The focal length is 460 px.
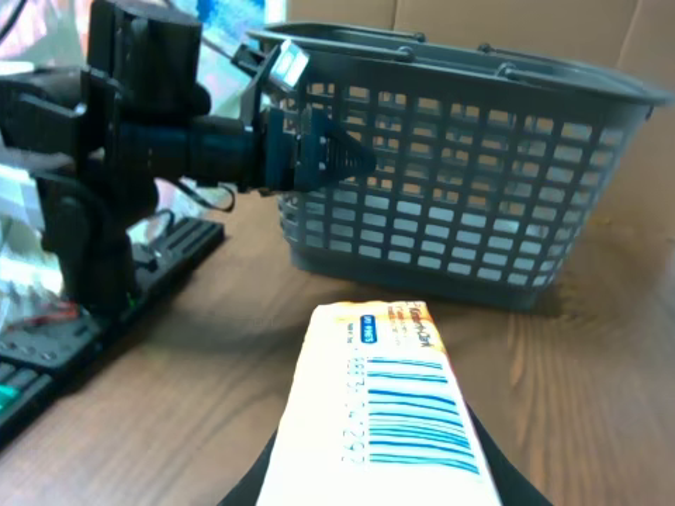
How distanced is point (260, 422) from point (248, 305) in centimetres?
45.4

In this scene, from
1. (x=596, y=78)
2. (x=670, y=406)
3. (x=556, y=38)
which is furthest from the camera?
(x=556, y=38)

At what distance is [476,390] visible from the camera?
43.7 centimetres

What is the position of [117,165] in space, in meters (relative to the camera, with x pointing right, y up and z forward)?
(-0.167, 0.067, 0.358)

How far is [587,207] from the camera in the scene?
465 millimetres

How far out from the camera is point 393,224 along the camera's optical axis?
0.523 metres

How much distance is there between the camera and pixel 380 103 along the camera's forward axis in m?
0.448

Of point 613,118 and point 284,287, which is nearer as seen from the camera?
point 613,118

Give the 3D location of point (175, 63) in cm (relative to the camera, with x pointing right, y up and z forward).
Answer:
(-11.5, 13.4, 33.0)

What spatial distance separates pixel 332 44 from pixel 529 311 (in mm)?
392

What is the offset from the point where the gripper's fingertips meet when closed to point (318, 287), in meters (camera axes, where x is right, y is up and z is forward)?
(-0.029, -0.008, 0.470)

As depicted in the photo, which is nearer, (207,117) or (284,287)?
(207,117)

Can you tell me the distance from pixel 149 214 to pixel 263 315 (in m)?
0.158

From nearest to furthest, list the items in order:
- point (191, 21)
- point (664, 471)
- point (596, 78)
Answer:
1. point (191, 21)
2. point (664, 471)
3. point (596, 78)

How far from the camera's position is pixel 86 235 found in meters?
0.389

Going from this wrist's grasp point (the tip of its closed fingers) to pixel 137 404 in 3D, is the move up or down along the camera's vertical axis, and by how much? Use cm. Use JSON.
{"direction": "down", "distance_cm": 9.2}

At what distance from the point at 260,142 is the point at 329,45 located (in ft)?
0.402

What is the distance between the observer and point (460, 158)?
1.539 ft

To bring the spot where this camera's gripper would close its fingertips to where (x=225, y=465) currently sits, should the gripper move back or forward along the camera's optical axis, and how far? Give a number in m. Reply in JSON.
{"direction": "back", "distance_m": 0.030}

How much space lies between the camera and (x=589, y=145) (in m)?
0.422

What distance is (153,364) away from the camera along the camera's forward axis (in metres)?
0.433

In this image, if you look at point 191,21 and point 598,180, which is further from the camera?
point 598,180

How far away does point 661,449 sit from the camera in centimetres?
39.5

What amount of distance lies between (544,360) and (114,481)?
416mm

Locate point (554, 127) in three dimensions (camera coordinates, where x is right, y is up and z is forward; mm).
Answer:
(207, 120, 419)

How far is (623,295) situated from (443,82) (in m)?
0.431

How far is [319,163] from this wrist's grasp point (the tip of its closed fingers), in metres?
0.300
